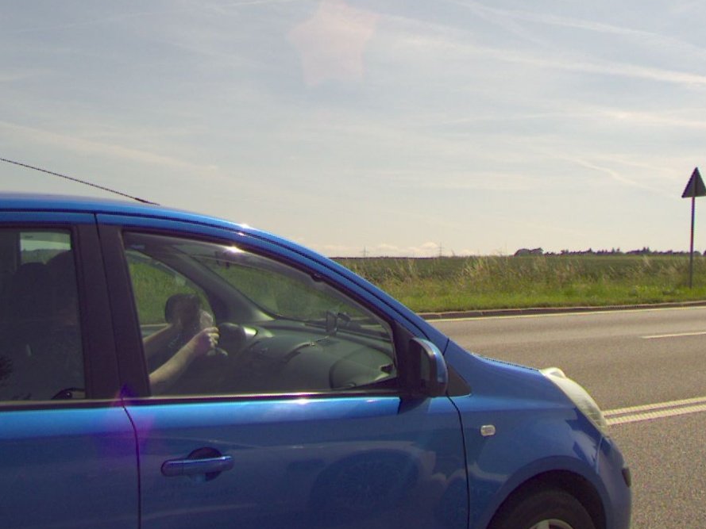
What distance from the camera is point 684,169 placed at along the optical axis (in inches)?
829

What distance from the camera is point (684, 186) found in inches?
828

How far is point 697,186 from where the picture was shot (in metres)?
20.7

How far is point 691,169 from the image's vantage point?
21.0m
